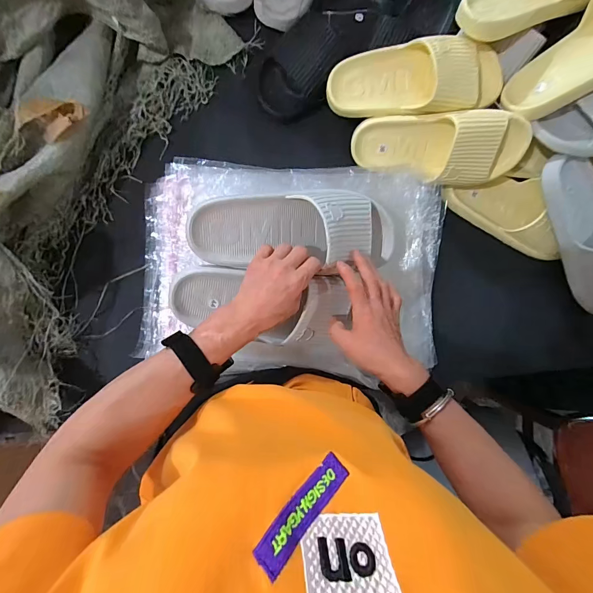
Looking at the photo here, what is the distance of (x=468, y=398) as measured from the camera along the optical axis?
1.048 meters

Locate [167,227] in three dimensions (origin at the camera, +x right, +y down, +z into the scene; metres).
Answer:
(-0.191, -0.102, 0.484)

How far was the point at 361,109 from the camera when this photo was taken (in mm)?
493

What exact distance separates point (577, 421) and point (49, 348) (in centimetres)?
124.0

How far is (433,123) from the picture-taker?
1.573 feet

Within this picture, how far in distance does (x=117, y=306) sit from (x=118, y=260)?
0.071 meters

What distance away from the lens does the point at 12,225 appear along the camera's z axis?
0.442 m

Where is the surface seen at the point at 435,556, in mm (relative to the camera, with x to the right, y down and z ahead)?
(63, 117, 148)

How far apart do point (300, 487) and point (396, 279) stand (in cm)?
38.8

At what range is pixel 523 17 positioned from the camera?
0.427 m

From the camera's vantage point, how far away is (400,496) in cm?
17.0

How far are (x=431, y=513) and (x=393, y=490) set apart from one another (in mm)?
20

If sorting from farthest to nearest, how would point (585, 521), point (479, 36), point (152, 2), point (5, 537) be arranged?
point (152, 2) → point (479, 36) → point (585, 521) → point (5, 537)

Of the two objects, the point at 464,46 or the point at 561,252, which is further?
the point at 561,252

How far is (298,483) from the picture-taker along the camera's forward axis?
6.84 inches

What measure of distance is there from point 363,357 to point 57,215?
1.553 ft

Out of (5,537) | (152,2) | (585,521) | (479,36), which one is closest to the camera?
(5,537)

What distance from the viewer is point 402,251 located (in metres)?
0.502

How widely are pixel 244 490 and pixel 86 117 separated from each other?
507 mm

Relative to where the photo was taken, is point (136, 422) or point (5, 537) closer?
point (5, 537)

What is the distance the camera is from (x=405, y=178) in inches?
19.07

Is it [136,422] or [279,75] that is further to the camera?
[279,75]

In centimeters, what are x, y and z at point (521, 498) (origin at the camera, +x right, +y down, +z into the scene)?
(20.7, 18.6, 30.3)
